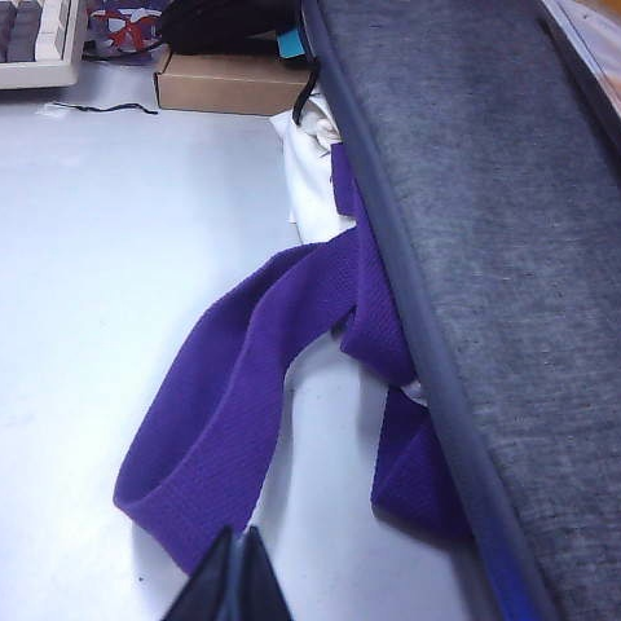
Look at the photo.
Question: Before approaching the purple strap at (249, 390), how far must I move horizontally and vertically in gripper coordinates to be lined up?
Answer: Left 1.0 centimetres; down 5.9 centimetres

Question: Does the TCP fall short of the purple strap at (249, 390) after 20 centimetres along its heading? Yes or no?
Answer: No

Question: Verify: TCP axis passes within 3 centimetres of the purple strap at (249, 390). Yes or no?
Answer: No

